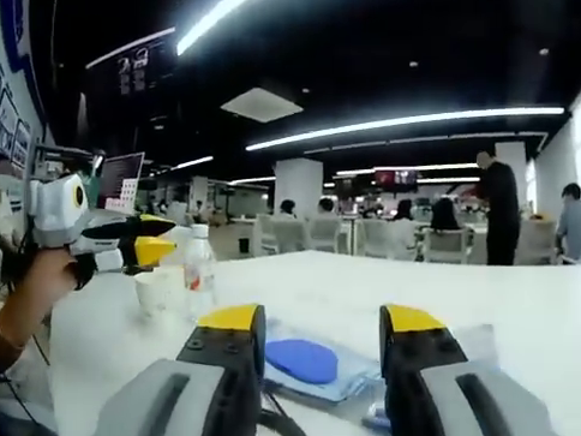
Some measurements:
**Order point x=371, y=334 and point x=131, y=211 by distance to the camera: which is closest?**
point x=371, y=334

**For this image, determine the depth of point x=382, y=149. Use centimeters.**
roughly 482.9 cm

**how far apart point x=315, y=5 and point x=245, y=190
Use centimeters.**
roughly 391.9 cm

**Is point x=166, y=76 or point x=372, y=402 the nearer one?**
point x=372, y=402

